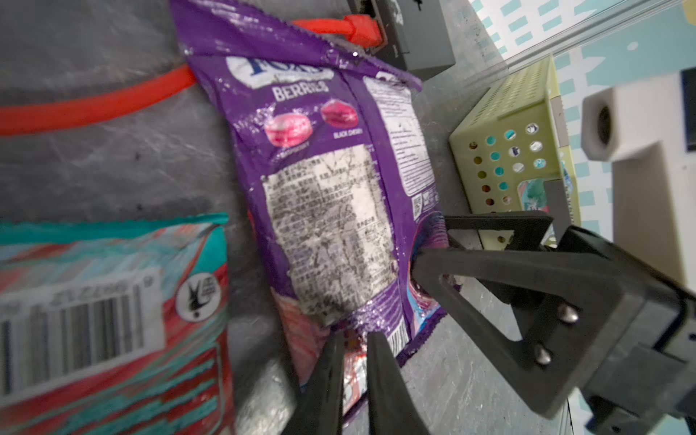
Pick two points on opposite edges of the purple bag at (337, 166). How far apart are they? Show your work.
Physical size ≈ 15.2 cm
Edge pixels: (287, 23), (405, 360)
Size in pixels = √((405 − 287)² + (360 − 23)²) = 357 px
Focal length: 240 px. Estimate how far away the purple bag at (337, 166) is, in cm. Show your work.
Distance = focal length × physical size ÷ size in pixels = 240 × 15.2 ÷ 357 = 10.2 cm
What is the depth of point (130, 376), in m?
0.05
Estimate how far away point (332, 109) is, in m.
0.10
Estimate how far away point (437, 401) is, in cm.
17.6
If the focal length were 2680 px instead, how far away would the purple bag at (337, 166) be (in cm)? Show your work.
Distance = focal length × physical size ÷ size in pixels = 2680 × 15.2 ÷ 357 = 114.1 cm
